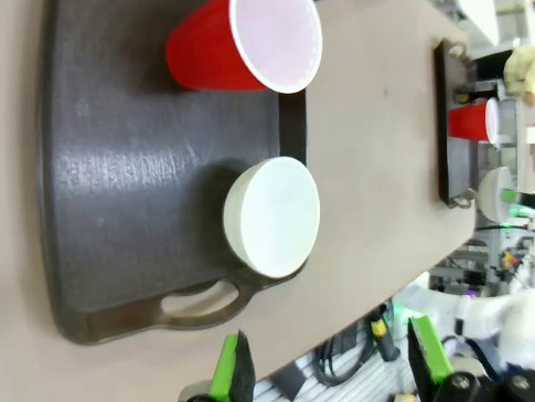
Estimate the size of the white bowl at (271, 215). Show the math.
True size ≈ 11.4 cm
Edge pixels: (271, 158), (271, 278)
Size in pixels = 278 − 158 = 120 px
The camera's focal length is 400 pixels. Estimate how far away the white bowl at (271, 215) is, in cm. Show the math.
Depth = focal length × true size / size in pixels = 400 × 11.4 / 120 = 38.0 cm
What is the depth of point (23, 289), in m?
0.245
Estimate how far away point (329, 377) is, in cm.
88.1
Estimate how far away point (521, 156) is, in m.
2.046
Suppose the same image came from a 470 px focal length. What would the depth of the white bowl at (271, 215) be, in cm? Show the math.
Depth = focal length × true size / size in pixels = 470 × 11.4 / 120 = 44.6 cm
